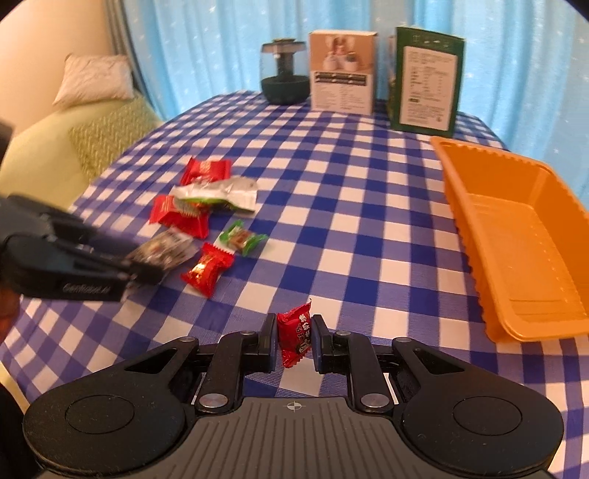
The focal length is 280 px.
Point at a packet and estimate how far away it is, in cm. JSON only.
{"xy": [240, 238], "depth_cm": 25.7}
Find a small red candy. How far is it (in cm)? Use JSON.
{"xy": [199, 172], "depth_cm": 33.4}
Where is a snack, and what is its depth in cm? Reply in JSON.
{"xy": [213, 261], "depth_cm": 23.8}
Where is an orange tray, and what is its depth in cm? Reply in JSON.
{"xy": [522, 225], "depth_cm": 26.1}
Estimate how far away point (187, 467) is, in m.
0.036
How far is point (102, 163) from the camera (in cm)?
95.1
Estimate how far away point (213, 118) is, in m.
0.554
